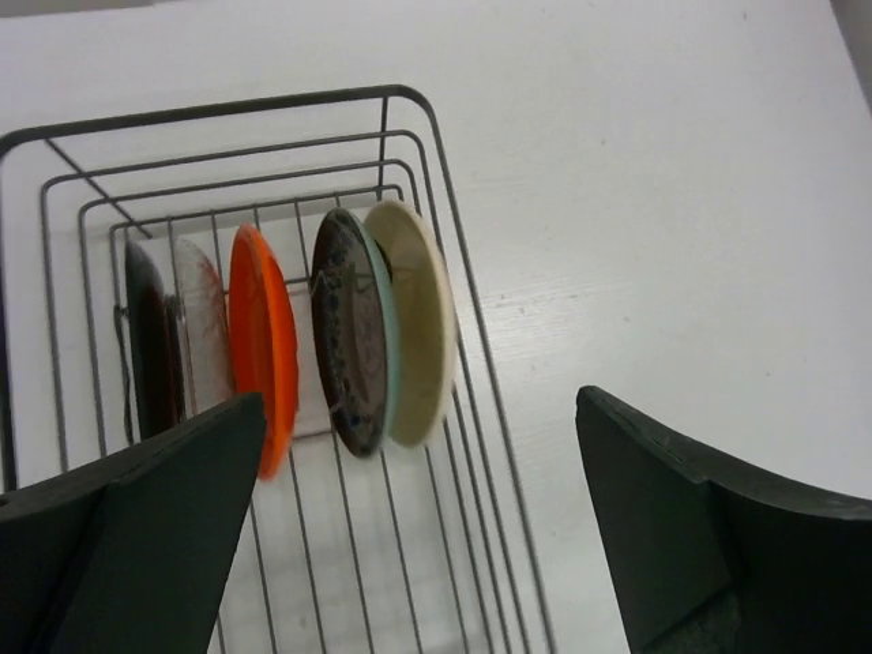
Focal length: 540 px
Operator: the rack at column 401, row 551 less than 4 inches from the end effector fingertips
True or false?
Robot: False.
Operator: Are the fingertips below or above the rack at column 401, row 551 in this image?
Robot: Above.
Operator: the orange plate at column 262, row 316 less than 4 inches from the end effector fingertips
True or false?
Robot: False.
